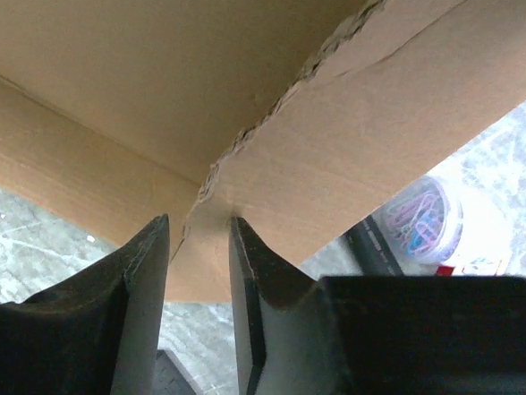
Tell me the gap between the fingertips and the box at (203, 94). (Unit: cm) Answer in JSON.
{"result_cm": 6.5}
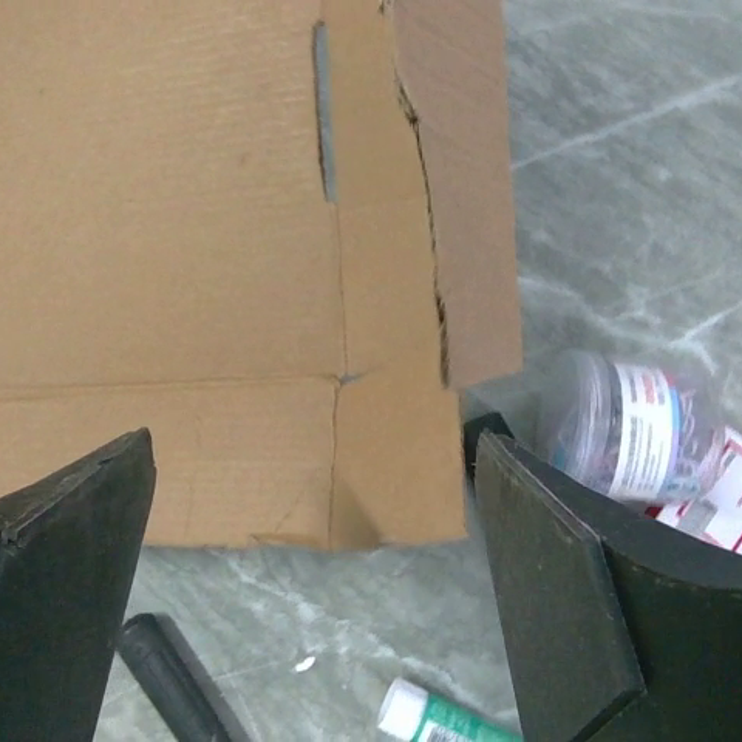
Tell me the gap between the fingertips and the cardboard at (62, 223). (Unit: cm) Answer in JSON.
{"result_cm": 17.3}
